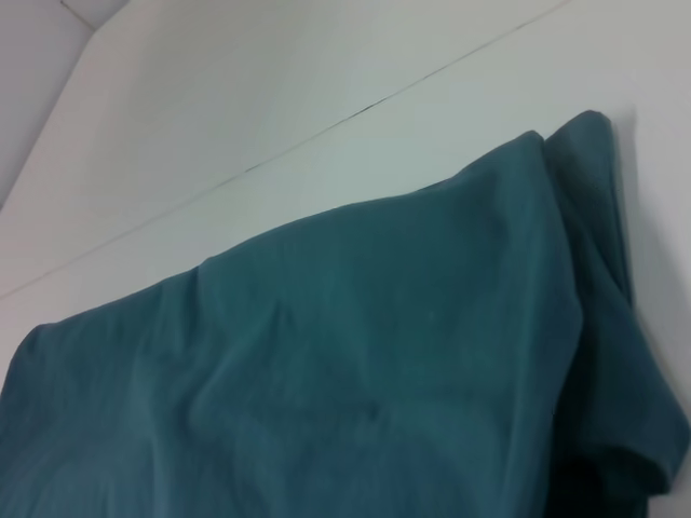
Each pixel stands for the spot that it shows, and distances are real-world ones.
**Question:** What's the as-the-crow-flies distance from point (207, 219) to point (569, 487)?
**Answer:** That's roughly 358 millimeters.

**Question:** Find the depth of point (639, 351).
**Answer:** Its depth is about 234 millimeters.

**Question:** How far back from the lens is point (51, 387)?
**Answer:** Roughly 523 millimeters.

